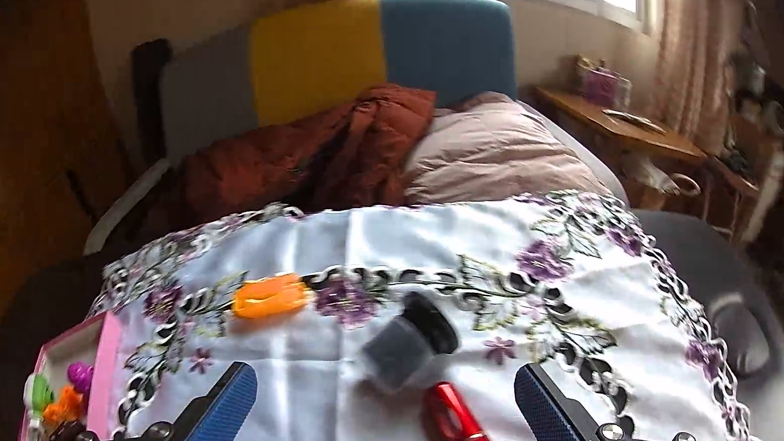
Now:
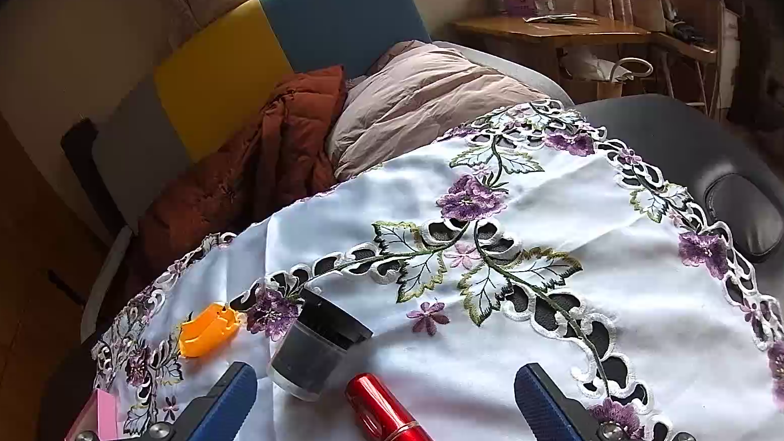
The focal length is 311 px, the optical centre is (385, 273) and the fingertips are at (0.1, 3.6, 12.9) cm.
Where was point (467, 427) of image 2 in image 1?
out of view
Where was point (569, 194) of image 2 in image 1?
[618, 284]
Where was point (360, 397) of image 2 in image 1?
[444, 400]
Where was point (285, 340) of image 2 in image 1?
[382, 331]
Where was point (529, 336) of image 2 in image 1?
[572, 385]
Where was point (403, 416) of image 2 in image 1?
[477, 424]
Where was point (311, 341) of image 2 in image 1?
[413, 340]
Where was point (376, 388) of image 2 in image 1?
[456, 396]
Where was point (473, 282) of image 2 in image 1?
[537, 332]
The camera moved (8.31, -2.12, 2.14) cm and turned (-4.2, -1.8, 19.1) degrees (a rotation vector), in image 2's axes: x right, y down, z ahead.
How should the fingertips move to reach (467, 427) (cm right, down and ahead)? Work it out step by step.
Same point in image 1: out of view, so can't triangulate
Depth by eye ~ 16.2 cm
Right of the camera ~ 4.8 cm
Down from the camera ~ 9.0 cm
Offset = (right, down, depth) - fingertips = (4.8, 9.0, 16.2) - (0.1, 3.6, 12.9) = (4.7, 5.4, 3.3) cm
Is that point where the fingertips would close? no
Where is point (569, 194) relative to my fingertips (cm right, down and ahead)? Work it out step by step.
Same point in image 1: (618, 284)
Lens distortion: too large to triangulate
Depth by eye ~ 23.5 cm
Right of the camera ~ 16.5 cm
Down from the camera ~ -7.1 cm
Offset = (right, down, depth) - fingertips = (16.5, -7.1, 23.5) - (0.1, 3.6, 12.9) = (16.4, -10.7, 10.6) cm
Is that point where the fingertips would close? no
